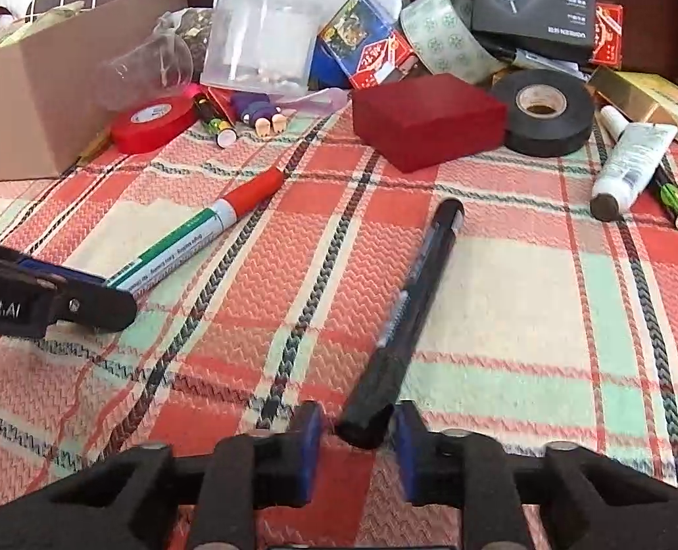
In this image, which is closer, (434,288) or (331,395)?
(331,395)

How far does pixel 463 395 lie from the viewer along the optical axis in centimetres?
17.2

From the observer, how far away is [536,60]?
1.160 feet

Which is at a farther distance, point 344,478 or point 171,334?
point 171,334

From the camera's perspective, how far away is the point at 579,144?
0.989 feet

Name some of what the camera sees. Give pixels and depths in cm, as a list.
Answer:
- marker [204, 227]: 24.7 cm
- long black pen [410, 302]: 19.3 cm

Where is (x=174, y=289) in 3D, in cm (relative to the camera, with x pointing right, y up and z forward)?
(-8.0, -0.7, 22.9)

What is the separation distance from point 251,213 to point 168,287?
0.222 ft

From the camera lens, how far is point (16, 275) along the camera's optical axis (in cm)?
13.1

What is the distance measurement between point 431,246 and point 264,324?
8.1 cm

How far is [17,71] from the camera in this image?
28.7cm

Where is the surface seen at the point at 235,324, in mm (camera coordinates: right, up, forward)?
(-44, -21, 208)

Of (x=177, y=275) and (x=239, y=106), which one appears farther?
(x=239, y=106)

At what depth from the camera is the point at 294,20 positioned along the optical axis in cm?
38.3

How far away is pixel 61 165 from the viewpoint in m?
0.346

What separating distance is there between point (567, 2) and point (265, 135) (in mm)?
262

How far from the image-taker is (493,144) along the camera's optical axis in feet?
1.015

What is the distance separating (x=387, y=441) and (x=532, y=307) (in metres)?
0.095
